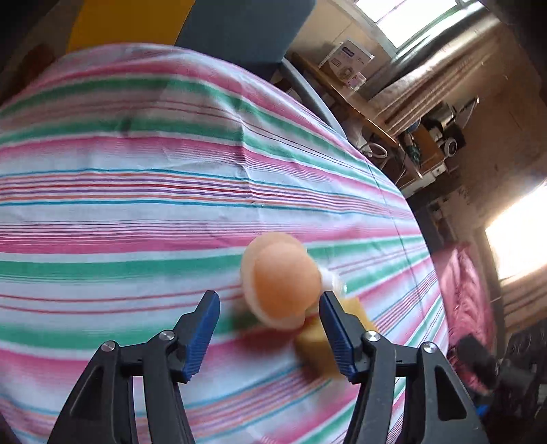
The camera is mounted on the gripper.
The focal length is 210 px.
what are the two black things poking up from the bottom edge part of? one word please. gripper
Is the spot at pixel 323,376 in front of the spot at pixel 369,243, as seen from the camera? yes
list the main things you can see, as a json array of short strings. ["black gripper fingers", "striped cloth", "object with a round peach-coloured top", "yellowish object", "bright windows", "pink fabric"]
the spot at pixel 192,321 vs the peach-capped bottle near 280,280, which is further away peach-capped bottle near 280,280
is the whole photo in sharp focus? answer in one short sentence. no, much of it looks soft and blurry, including the background.
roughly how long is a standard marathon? about 42 km (26.2 miles)
